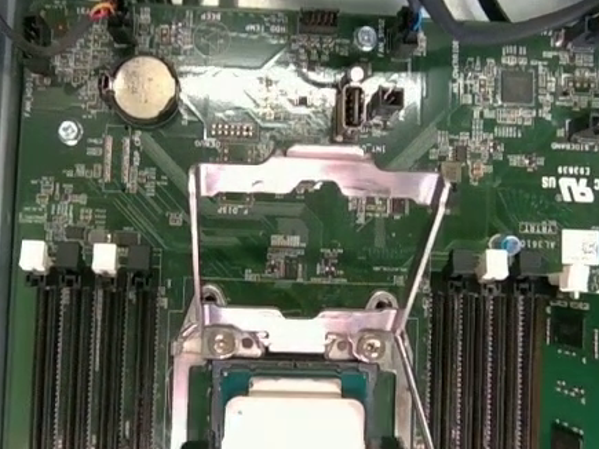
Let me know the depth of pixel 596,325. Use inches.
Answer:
It's about 6.2 inches away.
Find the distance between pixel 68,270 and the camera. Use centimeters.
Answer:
I'd say 15.4 centimeters.
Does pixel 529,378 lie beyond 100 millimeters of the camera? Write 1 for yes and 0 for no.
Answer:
1
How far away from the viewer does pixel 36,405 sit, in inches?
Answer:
Maybe 6.3 inches.
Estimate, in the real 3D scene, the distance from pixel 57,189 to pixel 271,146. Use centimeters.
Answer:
Approximately 7.0 centimeters.
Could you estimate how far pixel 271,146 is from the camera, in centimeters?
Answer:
Around 17.8 centimeters.
